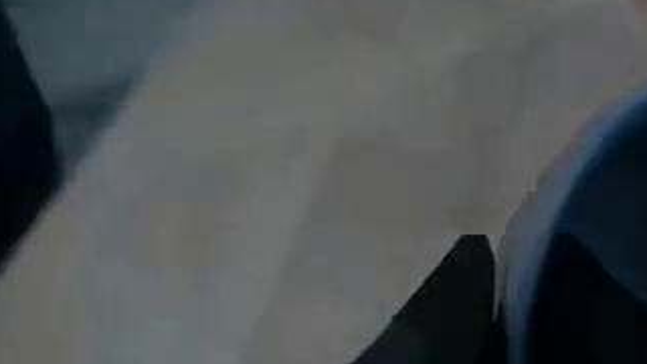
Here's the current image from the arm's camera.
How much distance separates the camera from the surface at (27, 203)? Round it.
34 cm.
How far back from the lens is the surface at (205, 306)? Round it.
30 cm.
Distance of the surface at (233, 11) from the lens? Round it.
40 cm.
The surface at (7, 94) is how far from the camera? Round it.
39 cm.
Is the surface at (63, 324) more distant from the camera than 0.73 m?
No.
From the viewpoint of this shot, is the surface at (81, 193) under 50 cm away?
Yes.
